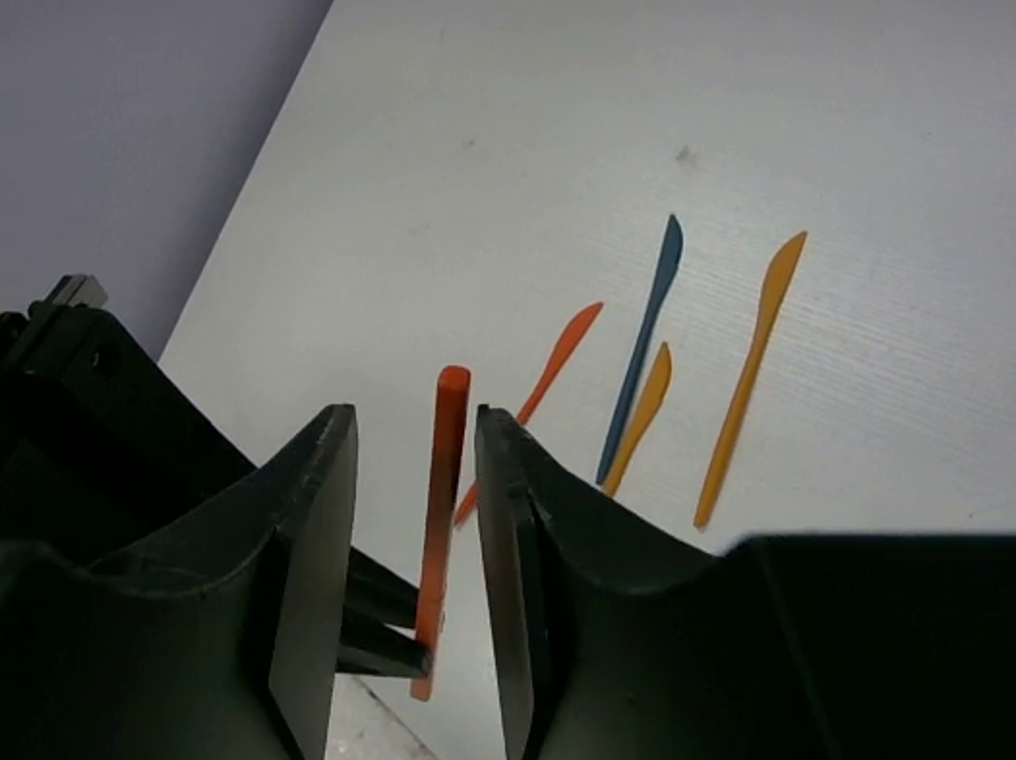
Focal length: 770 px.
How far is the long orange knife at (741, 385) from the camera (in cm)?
46.4
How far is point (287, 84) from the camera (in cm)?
89.4
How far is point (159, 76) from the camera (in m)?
0.792
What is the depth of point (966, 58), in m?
0.434
